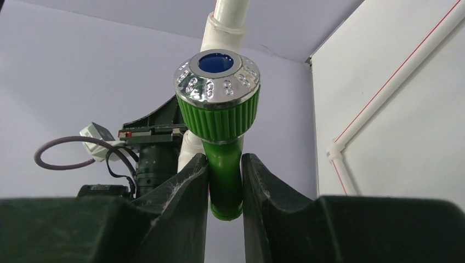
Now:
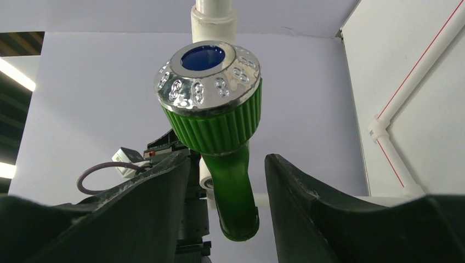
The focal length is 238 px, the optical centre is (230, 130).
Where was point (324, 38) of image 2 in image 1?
[295, 62]
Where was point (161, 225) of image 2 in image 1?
on the gripper
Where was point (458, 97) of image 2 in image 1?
[400, 132]
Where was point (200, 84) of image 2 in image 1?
moved
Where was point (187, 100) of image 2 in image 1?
moved
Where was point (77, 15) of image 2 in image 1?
out of view
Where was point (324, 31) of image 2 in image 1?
[297, 56]
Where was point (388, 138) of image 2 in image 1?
[341, 160]
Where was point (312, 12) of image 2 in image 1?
[289, 37]
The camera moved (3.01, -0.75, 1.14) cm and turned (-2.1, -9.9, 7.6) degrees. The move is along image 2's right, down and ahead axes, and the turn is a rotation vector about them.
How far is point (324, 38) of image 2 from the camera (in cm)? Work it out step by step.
Match in image 1: (295, 62)
Lens distortion: small
Corrected for the turn = (295, 62) rotated by (2.1, 9.9, -7.6) degrees = (332, 36)
Shift in x = 332 - 324 = 8 px, too small to triangulate
Depth ≈ 79.6 cm
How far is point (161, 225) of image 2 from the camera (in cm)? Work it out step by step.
Match in image 1: it moves with the camera, so can't triangulate
Depth ≈ 9.2 cm
